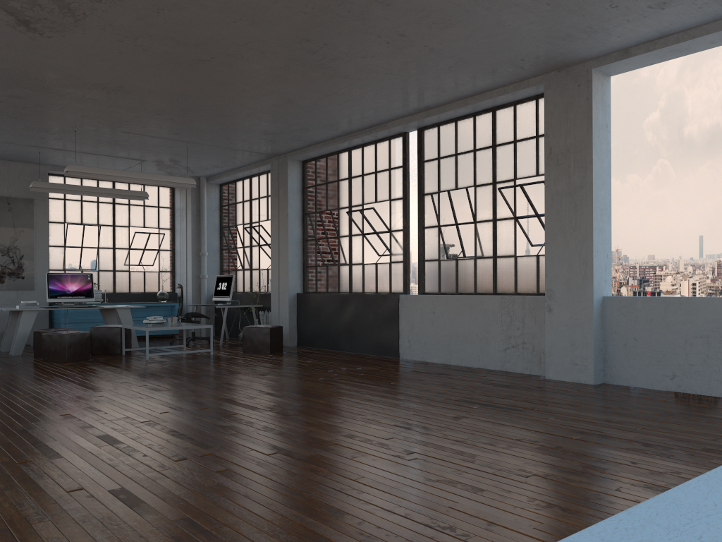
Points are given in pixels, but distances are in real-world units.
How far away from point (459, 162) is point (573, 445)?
4.91 m

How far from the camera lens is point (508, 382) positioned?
6454 mm

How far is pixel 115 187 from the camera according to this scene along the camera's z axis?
41.2ft

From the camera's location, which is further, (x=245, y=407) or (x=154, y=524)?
(x=245, y=407)

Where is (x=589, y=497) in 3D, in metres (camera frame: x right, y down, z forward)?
(1.07, 0.98, 2.93)

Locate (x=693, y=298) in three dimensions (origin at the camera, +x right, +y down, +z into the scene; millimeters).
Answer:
(3036, 95, 5707)

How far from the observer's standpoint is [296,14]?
520 centimetres

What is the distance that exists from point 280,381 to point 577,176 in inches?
147

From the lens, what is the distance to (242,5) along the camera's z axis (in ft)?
16.5

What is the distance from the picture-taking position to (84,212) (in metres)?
12.2

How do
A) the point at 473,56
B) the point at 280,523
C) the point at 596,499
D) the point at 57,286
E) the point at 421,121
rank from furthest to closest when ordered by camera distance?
the point at 57,286 > the point at 421,121 > the point at 473,56 > the point at 596,499 > the point at 280,523

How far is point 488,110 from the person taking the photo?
7638mm

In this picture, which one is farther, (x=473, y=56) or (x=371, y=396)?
(x=473, y=56)

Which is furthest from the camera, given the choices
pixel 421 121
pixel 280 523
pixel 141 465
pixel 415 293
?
pixel 415 293

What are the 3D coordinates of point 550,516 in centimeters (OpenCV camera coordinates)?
(81, 98, 268)

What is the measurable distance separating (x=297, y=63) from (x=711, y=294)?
3004cm

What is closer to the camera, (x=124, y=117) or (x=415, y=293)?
(x=124, y=117)

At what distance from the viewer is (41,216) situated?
37.3 feet

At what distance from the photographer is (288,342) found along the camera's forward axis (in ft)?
34.6

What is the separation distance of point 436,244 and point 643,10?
3875 mm

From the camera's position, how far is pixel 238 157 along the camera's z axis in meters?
10.9

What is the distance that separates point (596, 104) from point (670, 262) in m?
29.6

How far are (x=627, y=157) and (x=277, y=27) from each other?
3301 centimetres
